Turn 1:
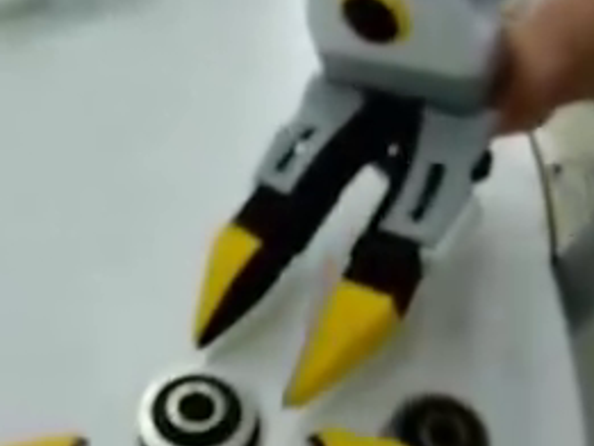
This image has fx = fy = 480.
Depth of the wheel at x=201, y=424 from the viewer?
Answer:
14.5 cm.
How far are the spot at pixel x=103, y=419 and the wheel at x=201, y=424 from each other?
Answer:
4.4 cm.
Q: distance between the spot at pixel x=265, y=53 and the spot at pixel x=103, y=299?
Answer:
36.0 cm.
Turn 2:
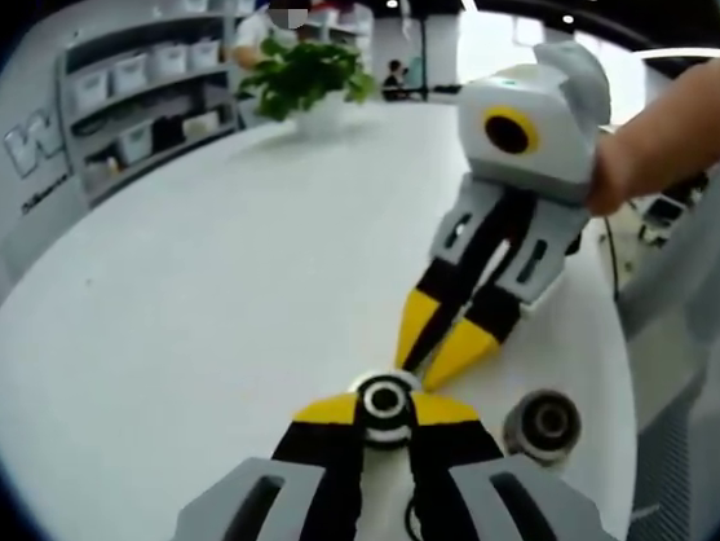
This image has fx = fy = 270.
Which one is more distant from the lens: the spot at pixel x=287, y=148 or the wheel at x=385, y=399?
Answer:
The spot at pixel x=287, y=148.
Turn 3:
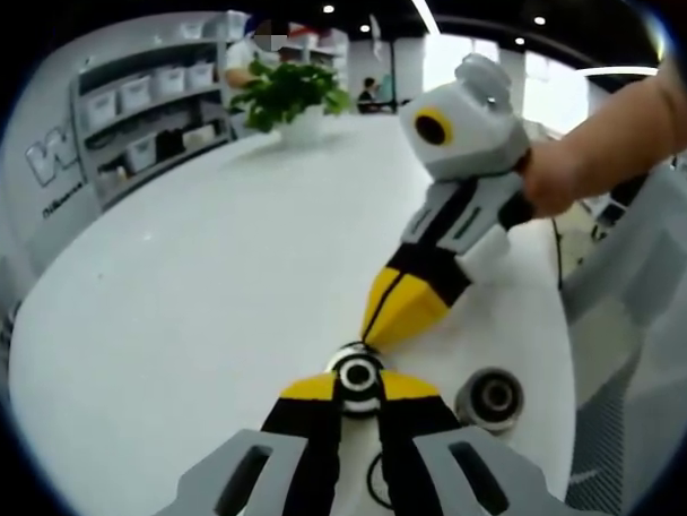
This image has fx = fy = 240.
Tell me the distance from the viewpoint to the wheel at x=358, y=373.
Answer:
12.4 cm.
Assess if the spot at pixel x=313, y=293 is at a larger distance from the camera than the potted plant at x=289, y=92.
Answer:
No.
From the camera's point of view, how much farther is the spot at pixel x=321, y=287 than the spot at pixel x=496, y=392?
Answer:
10.5 cm.
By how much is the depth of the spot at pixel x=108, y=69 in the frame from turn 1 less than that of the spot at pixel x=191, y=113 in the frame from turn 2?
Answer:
147.0 cm.
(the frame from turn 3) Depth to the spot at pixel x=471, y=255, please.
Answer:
10.5 cm.
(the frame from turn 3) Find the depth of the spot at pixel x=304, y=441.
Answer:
5.2 cm.
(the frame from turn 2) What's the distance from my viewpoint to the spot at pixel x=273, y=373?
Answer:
15.8 cm.
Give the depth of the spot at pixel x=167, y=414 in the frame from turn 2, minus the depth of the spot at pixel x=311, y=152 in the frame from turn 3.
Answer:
-46.4 cm.
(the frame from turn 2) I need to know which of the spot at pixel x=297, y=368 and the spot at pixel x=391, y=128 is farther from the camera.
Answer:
The spot at pixel x=391, y=128.
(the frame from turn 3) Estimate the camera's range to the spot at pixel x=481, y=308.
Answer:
16.9 cm.
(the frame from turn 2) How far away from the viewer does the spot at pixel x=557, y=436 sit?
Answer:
8.8 cm.
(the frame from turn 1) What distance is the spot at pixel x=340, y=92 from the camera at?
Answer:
20.8 cm.
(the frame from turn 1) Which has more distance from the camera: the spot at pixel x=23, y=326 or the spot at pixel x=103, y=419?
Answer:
The spot at pixel x=23, y=326.
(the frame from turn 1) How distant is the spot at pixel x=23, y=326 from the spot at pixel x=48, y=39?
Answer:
44.5 cm.
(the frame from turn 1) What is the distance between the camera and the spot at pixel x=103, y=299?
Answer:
20.7 cm.
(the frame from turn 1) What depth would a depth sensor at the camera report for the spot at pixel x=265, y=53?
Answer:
49.0 cm.
